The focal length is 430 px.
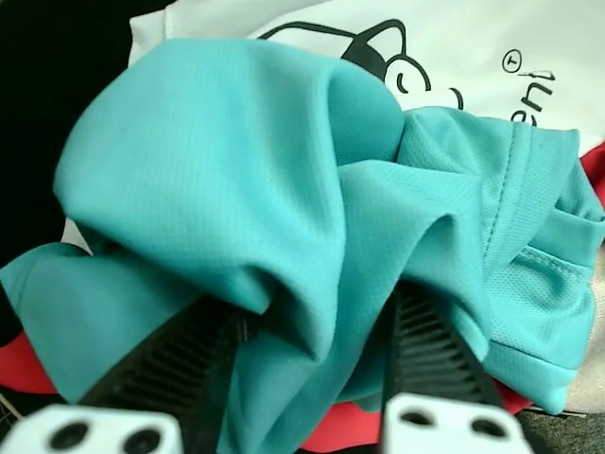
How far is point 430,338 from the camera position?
0.099 metres

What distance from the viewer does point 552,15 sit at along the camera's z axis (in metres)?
0.206

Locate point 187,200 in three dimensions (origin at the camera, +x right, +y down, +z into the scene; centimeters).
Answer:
(-2.4, -0.4, 9.7)

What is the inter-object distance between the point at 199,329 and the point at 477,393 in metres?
0.061

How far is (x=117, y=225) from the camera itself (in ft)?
0.320

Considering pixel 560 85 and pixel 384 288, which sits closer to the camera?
pixel 384 288

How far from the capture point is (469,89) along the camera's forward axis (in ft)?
0.696

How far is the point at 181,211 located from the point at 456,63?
0.173 meters

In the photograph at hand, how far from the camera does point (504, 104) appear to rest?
8.31 inches

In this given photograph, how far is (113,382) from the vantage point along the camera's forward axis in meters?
0.085

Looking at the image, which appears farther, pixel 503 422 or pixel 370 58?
pixel 370 58

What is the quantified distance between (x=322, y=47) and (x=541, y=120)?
0.368 feet

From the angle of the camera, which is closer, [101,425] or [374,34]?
[101,425]

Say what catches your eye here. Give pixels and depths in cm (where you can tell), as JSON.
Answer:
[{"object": "teal shirt", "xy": [236, 169]}, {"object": "white shirt", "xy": [473, 56], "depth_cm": 21.1}, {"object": "red shirt", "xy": [332, 436]}]

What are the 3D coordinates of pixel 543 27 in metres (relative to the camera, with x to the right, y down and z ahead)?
(0.121, -0.093, 0.207)

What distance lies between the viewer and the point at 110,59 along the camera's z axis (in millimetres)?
230

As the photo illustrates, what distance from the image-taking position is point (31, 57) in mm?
235

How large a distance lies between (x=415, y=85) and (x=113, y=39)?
15.8 centimetres
